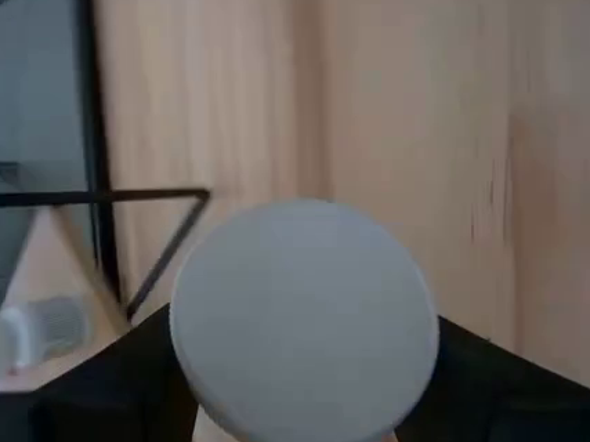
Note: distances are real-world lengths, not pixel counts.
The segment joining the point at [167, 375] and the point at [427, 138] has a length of 248 millimeters.
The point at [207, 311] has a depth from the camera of 73 millimeters.
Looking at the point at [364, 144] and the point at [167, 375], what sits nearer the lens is the point at [167, 375].
